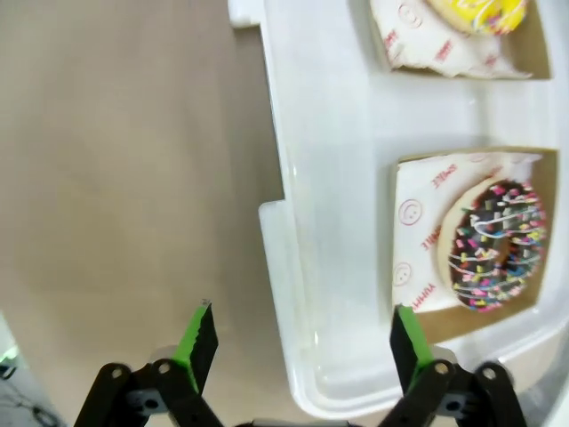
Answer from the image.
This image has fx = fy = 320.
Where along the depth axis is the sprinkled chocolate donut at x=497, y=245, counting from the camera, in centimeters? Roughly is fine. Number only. 18
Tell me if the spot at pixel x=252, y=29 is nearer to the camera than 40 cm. Yes.
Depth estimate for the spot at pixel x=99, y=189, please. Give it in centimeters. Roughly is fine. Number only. 19
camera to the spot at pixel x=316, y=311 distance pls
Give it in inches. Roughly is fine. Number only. 8
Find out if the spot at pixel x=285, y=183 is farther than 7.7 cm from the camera Yes.
